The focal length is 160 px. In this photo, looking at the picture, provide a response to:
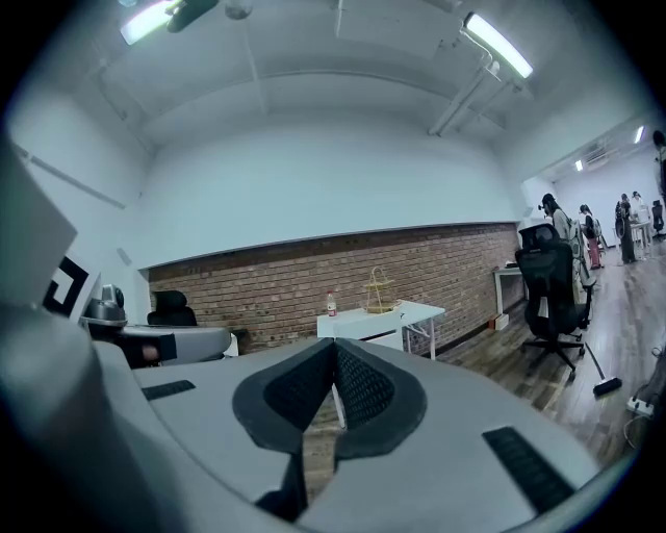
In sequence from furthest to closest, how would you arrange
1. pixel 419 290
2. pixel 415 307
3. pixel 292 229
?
1. pixel 419 290
2. pixel 292 229
3. pixel 415 307

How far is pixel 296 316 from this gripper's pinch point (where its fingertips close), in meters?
1.31

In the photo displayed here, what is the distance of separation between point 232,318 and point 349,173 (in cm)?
171.4

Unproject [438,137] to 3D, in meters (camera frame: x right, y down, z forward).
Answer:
(1.407, -1.704, 1.573)

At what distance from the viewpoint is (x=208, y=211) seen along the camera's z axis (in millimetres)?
1194

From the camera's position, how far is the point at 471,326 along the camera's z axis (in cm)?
148.9

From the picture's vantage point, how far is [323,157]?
135.0 centimetres

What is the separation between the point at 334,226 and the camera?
4.262 ft

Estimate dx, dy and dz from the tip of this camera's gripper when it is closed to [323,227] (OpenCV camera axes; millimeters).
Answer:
(-89, -353, 1182)

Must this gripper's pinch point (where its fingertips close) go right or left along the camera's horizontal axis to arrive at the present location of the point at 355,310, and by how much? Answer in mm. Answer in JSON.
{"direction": "right", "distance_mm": 182}

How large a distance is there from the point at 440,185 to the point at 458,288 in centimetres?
117.4

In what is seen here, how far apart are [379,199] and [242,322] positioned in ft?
5.47

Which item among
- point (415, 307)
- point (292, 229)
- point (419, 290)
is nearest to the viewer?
point (415, 307)

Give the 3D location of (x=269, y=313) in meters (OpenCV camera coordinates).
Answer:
(-0.575, 0.440, 1.291)

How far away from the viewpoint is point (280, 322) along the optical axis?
4.244 feet

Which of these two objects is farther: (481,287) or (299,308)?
(481,287)

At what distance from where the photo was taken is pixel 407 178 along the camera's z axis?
1.43 meters

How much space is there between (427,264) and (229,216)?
1944 millimetres

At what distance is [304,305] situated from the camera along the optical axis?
133.1 centimetres

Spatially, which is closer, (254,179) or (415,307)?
(415,307)

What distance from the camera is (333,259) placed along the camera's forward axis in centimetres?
140.0

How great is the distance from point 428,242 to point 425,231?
115 millimetres

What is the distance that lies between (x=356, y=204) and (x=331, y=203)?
8.67 inches

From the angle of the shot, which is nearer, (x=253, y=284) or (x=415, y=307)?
(x=415, y=307)

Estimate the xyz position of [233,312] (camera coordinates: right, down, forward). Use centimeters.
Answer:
(-91.6, 44.7, 125.8)

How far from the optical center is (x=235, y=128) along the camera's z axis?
4.214 feet

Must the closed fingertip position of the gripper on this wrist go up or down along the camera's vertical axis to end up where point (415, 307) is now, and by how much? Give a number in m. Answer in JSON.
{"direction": "down", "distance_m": 0.262}
